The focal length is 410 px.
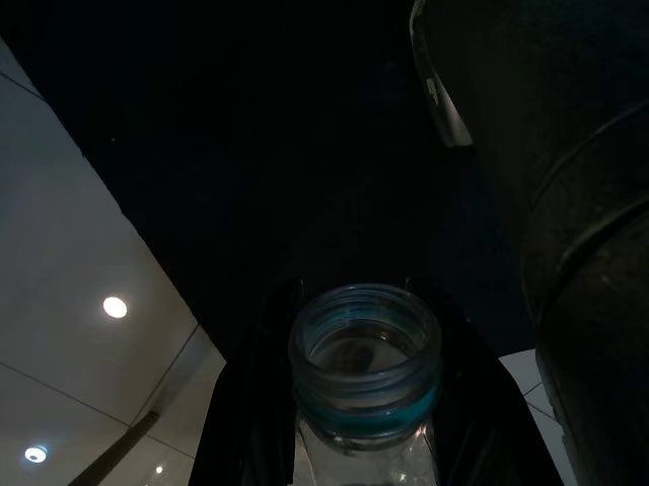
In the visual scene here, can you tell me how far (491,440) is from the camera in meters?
0.066

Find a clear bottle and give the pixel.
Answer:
[365,350]

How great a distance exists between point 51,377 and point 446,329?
1.048 metres

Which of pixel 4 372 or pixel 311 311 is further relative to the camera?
pixel 4 372

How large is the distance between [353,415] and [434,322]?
23mm

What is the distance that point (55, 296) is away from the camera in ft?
2.632

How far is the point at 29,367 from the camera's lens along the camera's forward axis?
0.868 metres

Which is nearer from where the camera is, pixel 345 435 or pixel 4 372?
pixel 345 435

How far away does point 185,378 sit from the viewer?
85.7 cm

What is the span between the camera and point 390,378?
0.077m

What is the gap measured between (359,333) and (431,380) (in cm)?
2.0

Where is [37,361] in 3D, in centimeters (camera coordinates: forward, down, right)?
(86.5, 25.7, -62.7)

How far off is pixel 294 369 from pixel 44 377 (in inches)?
41.20

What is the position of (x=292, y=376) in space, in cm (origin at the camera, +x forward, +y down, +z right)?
(7.0, 2.3, -0.6)

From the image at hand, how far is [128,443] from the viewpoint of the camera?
2.657 feet

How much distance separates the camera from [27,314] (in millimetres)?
831

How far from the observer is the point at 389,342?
8.2cm
